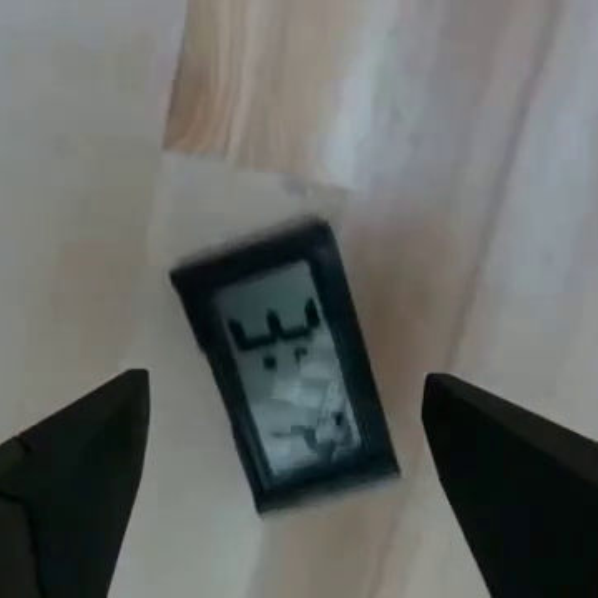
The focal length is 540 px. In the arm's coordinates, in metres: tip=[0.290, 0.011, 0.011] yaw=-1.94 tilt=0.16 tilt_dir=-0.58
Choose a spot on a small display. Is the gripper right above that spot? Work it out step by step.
Small display: pixel (286, 369)
Spot straight below the gripper: (283, 372)
Gap right in the picture ≈ 0.001 m
Gap up in the picture ≈ 0.001 m
Picture right, in the arm's axes = (cos(yaw), sin(yaw)) = (cos(-1.94), sin(-1.94)) = (-0.361, -0.933)
Picture up, in the arm's axes = (-sin(yaw), cos(yaw)) = (0.933, -0.361)
Move = gap right × picture right + gap up × picture up = 0.001 × (-0.361, -0.933) + 0.001 × (0.933, -0.361) = (0.001, -0.001) m
Target = tip + move = (0.290, 0.011) + (0.001, -0.001) = (0.291, 0.010) m
Distance to move = √(0.001² + (-0.001)²) = 0.001 m
Lined up (within 0.02 m)? 0.001 < 0.02, so yes
